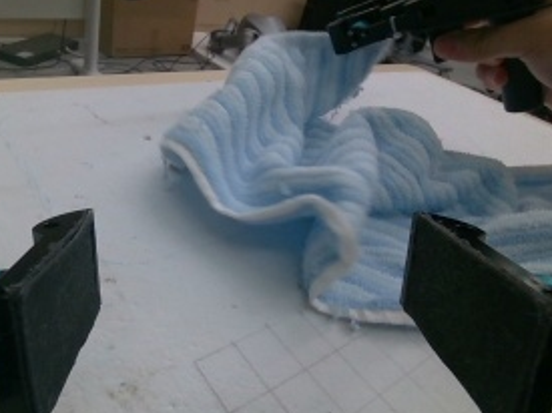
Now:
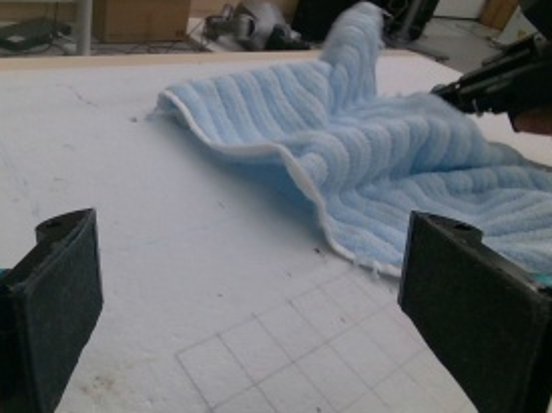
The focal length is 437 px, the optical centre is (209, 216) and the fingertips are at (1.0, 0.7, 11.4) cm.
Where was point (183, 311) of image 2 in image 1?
[200, 321]
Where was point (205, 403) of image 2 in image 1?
[223, 408]
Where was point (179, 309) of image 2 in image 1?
[196, 319]
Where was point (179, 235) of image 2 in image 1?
[194, 249]
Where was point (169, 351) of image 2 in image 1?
[188, 359]
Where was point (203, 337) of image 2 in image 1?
[220, 346]
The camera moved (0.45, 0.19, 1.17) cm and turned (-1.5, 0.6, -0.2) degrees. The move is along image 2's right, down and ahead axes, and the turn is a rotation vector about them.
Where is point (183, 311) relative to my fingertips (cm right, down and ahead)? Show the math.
Same point in image 1: (200, 321)
Lens distortion: small
Without the rotation = (200, 321) rotated by (1.5, -0.6, 0.2) degrees = (195, 309)
Disparity in x = 195 - 183 = 12 px
Pixels from centre = 195 - 209 = -14 px
Depth = (focal length * move right - pixels from centre * move ahead) / disparity = (437 * 0.45 - (-14) * 1.17) / 12 = (196.65 - (-16.38)) / 12 = 213.03 / 12 = 17.8 cm
Right of the camera = (x - centre x) * depth / focal length = (183 - 209) * 17.8 / 437 = -1.1 cm
Down from the camera = (y - centre y) * depth / focal length = (311 - 216) * 17.8 / 437 = 3.9 cm
From the fingertips = (right, down, depth) - fingertips = (-1.1, 3.9, 17.8) - (1.0, 0.7, 11.4) = (-2.1, 3.2, 6.4) cm
Between the fingers? no
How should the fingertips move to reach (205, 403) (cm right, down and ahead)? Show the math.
Same point in image 1: (223, 408)
Lens distortion: small, but the shift is too small to rely on once the turn is undone
Estimated depth: about 14.8 cm
Right of the camera = (x - centre x) * depth / focal length = (205 - 209) * 14.8 / 437 = -0.1 cm
Down from the camera = (y - centre y) * depth / focal length = (403 - 216) * 14.8 / 437 = 6.3 cm
From the fingertips = (right, down, depth) - fingertips = (-0.1, 6.3, 14.8) - (1.0, 0.7, 11.4) = (-1.1, 5.6, 3.4) cm
Between the fingers? no
